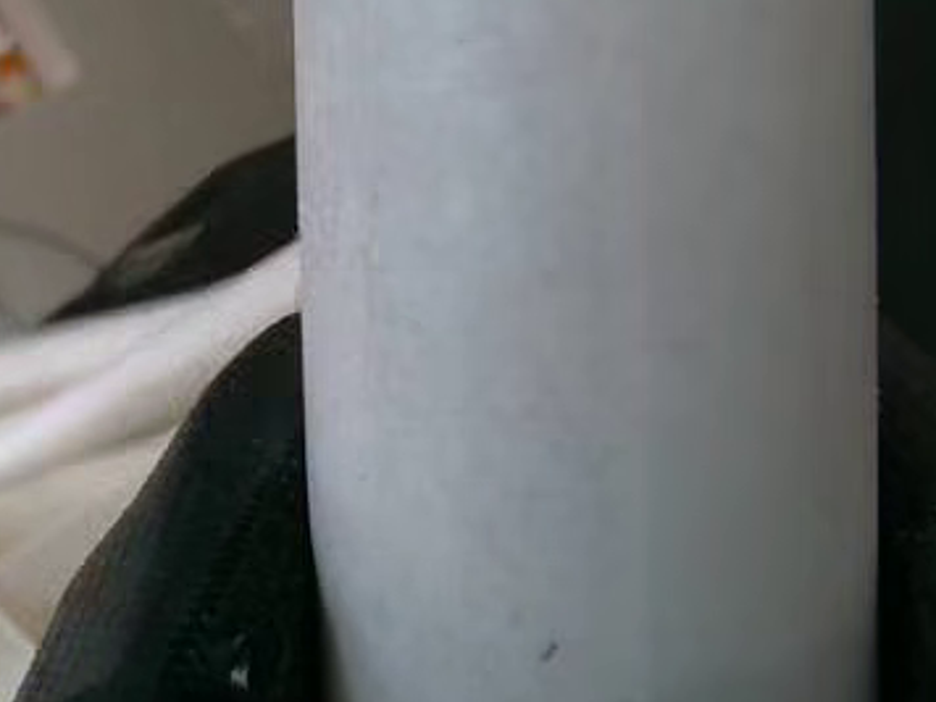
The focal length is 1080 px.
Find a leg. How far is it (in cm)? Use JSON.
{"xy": [582, 124], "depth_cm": 5.6}
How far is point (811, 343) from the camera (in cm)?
6.0
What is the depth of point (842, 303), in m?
0.062
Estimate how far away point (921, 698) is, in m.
0.062
